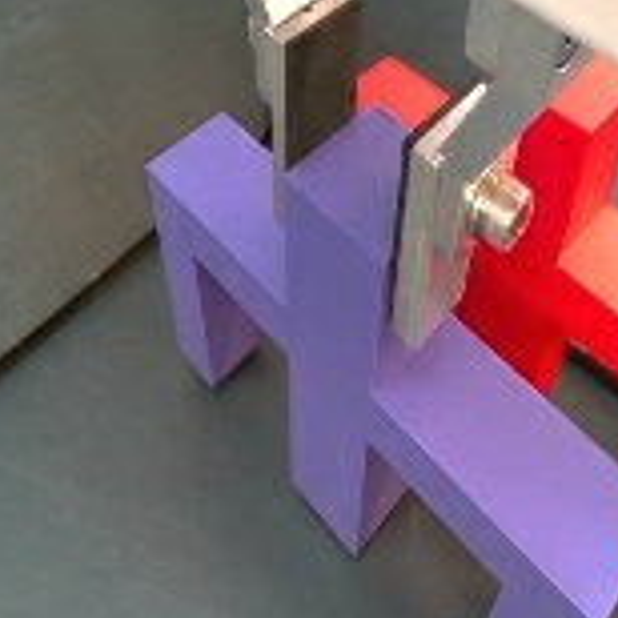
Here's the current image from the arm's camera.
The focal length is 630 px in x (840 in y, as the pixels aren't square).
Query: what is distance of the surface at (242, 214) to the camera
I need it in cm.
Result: 19.8 cm
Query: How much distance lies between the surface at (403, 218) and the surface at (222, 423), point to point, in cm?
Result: 12.7 cm
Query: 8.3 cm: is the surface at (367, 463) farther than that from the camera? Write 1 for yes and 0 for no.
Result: 1
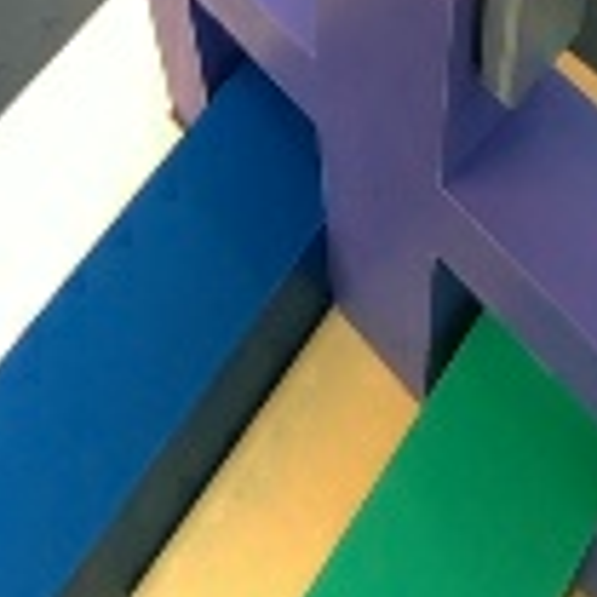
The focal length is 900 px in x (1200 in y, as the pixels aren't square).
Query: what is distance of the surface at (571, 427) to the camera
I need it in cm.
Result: 17.4 cm
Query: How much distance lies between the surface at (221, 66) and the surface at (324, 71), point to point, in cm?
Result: 6.0 cm
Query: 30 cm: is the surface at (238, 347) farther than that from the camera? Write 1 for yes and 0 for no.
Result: 0
